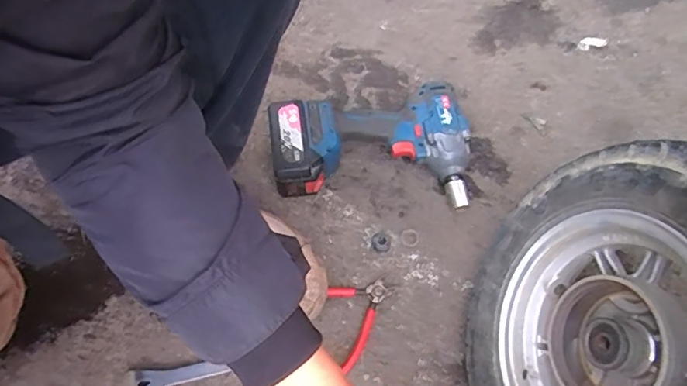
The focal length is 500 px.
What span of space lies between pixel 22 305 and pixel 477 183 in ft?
1.924

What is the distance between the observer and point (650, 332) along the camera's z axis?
42.0cm

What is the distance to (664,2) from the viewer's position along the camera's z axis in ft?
2.621

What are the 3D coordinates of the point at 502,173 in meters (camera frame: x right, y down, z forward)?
(0.214, -0.027, 0.681)

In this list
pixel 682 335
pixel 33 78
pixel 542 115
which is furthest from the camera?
pixel 542 115

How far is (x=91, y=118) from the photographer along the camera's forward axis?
10.63 inches

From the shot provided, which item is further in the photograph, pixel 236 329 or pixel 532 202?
pixel 532 202

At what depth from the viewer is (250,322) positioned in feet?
0.989

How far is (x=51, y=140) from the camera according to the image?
274 millimetres

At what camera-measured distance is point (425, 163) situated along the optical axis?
660mm

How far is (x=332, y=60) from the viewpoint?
750 millimetres

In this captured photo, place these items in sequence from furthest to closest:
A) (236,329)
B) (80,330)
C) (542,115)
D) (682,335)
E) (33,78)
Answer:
(542,115) > (80,330) > (682,335) > (236,329) > (33,78)

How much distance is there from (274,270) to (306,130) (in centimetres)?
32.7

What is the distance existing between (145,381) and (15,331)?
0.177 meters

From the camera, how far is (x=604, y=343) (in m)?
0.426

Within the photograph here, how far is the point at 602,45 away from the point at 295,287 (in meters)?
0.664

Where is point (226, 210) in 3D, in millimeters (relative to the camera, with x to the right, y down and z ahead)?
(-72, 11, 312)

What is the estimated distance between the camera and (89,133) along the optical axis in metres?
0.275

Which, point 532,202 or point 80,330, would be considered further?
point 80,330

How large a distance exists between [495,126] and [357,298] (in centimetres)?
31.4

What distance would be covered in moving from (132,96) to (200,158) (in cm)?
5.7

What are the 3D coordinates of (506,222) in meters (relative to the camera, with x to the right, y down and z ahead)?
(0.172, 0.031, 0.532)

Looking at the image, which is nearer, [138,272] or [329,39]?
[138,272]
